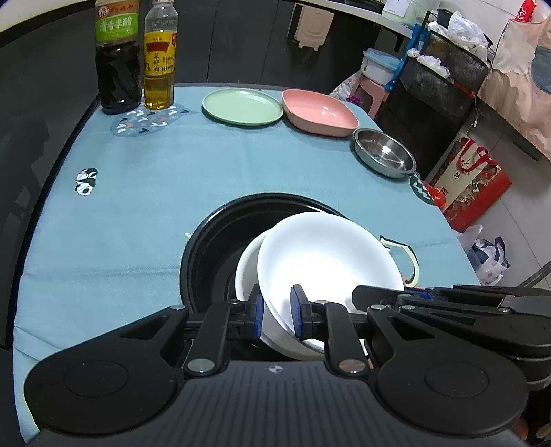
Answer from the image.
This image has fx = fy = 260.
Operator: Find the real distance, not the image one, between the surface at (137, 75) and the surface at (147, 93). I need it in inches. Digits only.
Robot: 1.5
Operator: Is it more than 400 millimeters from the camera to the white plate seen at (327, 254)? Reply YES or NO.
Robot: NO.
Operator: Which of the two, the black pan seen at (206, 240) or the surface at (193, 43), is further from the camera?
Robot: surface at (193, 43)
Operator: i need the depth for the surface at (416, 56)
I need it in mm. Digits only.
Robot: 713
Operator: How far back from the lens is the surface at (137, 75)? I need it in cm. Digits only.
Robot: 33.1
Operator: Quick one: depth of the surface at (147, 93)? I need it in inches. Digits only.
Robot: 13.8
